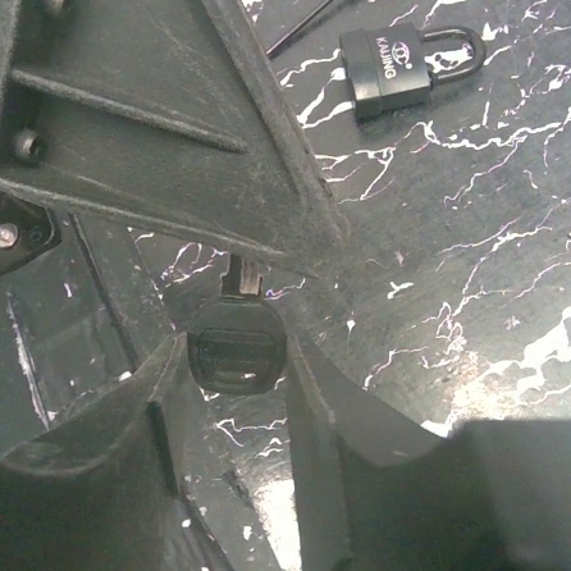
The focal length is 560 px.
[request] With the camera looking straight north, which compass direction, west or east, leads from the key seen at (x=238, y=356) toward the dark padlock seen at (x=401, y=63)?
[reply] east
[request] In a y-up frame laid over the photo, is the y component of the offset vector from the dark padlock seen at (x=401, y=63) toward the key seen at (x=238, y=356) negative or positive?
[reply] negative
[request] A tray lid slides in from the camera's right side. Which is hidden first: the key seen at (x=238, y=356) or the dark padlock seen at (x=401, y=63)?
[reply] the dark padlock
[request] In standard image coordinates, where y grows downward, which of the key seen at (x=238, y=356) or the dark padlock seen at (x=401, y=63) has the smaller y value?
[reply] the dark padlock
